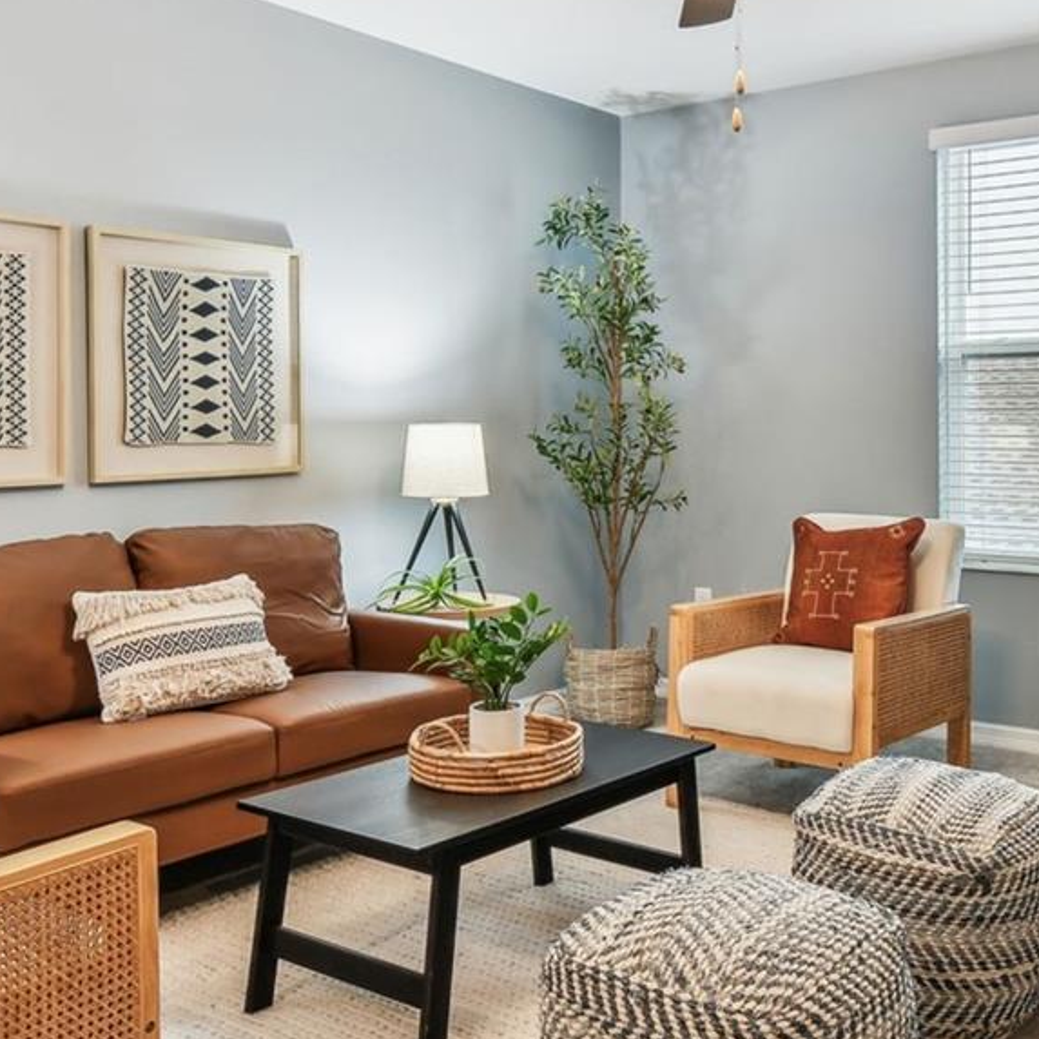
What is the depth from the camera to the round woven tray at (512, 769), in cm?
275.6
